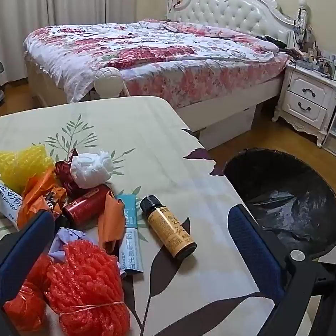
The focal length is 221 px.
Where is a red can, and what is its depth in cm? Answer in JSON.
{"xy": [88, 207], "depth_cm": 20.7}
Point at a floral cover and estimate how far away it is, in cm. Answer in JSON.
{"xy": [154, 58], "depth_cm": 79.8}
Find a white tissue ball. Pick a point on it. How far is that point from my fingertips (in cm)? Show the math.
Where the fingertips would meet: at (137, 206), depth ≈ 13.1 cm
White tissue ball: at (90, 169), depth ≈ 21.0 cm
Ahead = object depth - fingertip depth = 21.0 - 13.1 = 7.9 cm
Right of the fingertips ≈ -4.6 cm
Down from the fingertips ≈ -1.4 cm
Distance = √(ahead² + right² + down²) = √(7.9² + (-4.6)² + (-1.4)²) = 9.2 cm
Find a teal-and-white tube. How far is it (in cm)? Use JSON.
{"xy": [131, 230], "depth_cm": 19.7}
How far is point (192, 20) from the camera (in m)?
2.40
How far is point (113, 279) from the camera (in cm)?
12.6
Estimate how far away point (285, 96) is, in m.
1.53
